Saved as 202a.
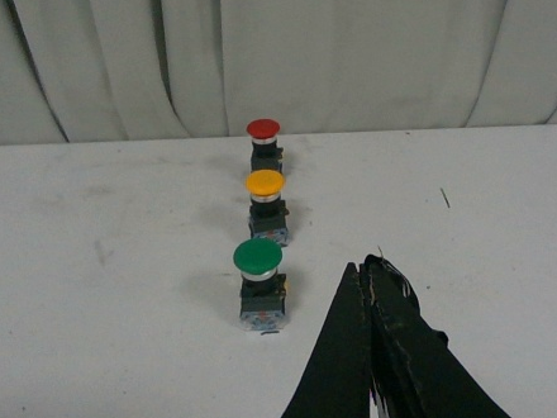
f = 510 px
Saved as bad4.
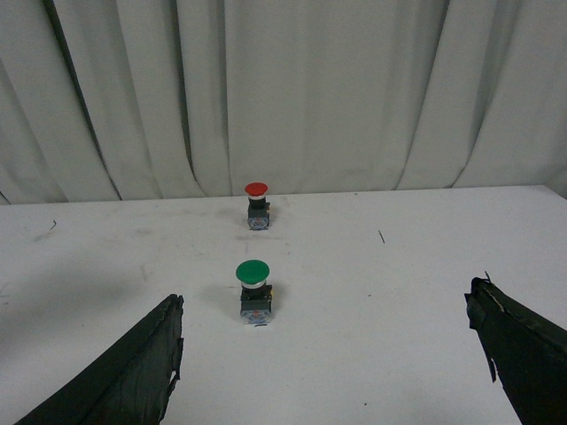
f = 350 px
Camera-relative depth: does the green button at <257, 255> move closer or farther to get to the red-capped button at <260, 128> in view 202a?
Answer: farther
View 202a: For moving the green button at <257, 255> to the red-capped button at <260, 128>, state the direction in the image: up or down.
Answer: up
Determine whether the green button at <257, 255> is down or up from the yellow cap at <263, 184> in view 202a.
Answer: down
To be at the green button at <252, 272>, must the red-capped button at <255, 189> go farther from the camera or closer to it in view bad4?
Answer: closer
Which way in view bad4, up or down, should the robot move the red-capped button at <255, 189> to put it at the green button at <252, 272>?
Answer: down
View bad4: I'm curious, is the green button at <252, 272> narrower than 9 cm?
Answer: Yes
